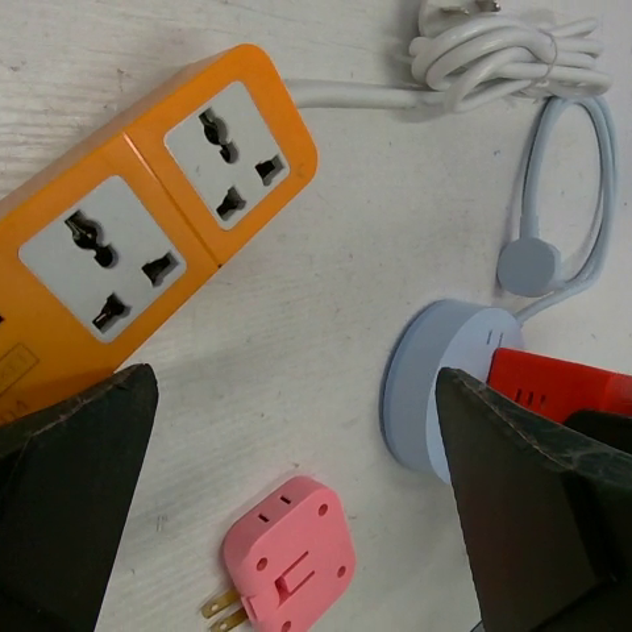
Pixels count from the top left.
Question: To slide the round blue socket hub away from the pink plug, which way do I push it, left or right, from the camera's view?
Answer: right

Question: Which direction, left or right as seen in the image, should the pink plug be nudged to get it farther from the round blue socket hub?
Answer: left

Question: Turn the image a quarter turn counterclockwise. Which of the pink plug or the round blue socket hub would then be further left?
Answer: the round blue socket hub

